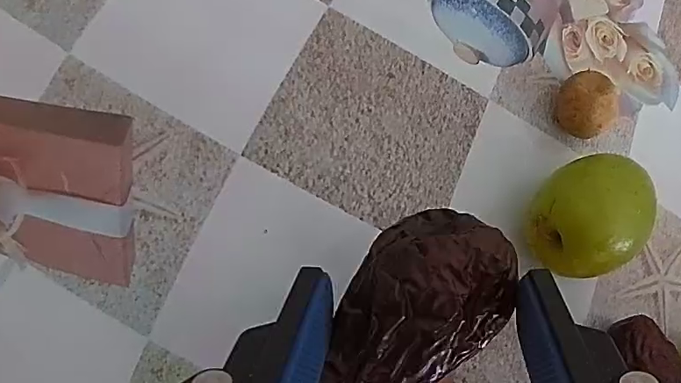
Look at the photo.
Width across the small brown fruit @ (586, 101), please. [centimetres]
2 centimetres
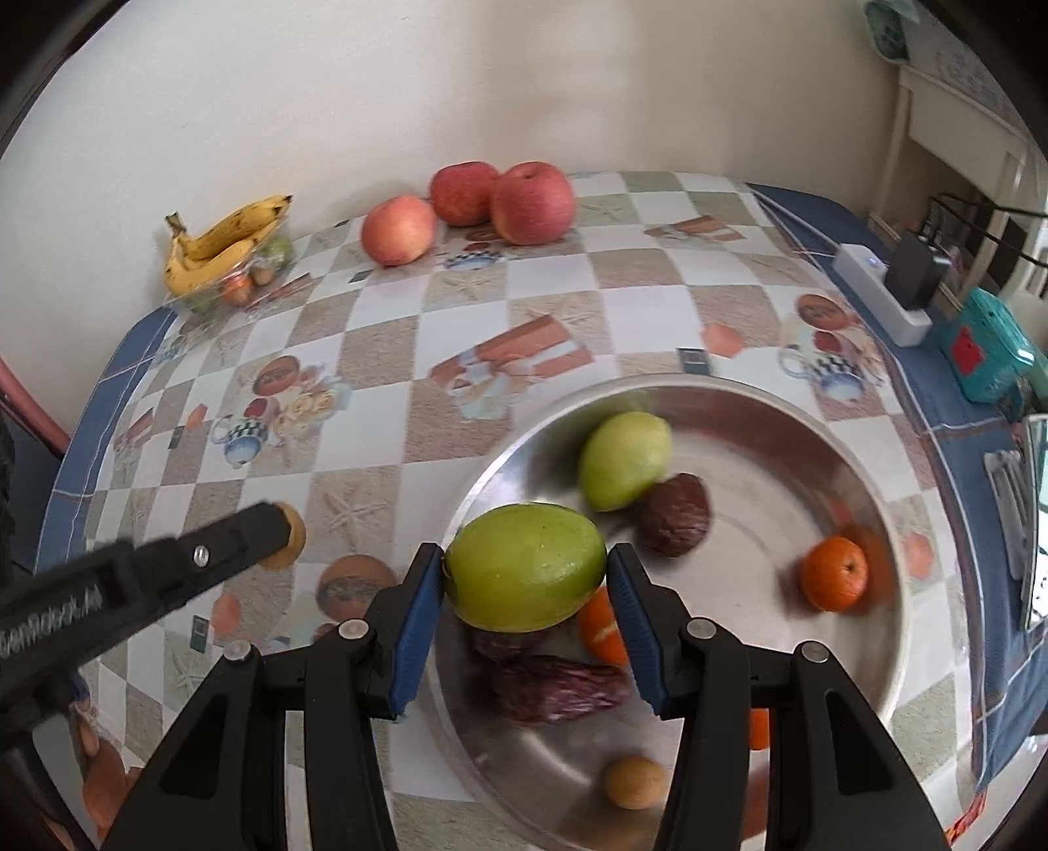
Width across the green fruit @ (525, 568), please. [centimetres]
5 centimetres
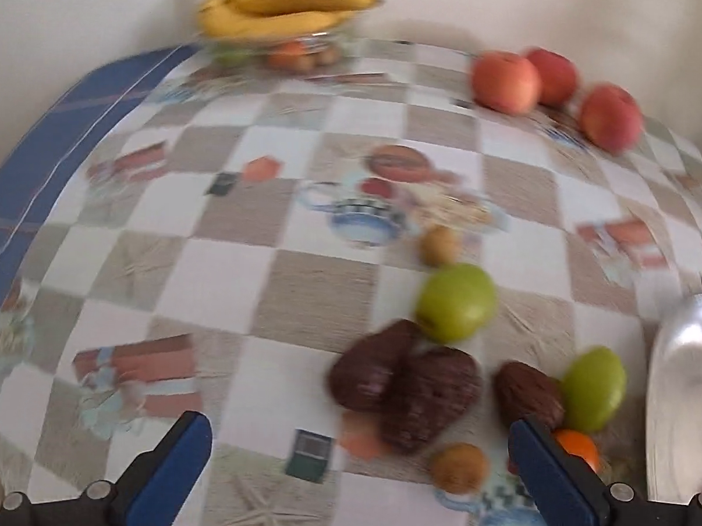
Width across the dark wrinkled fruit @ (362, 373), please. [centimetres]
2 centimetres
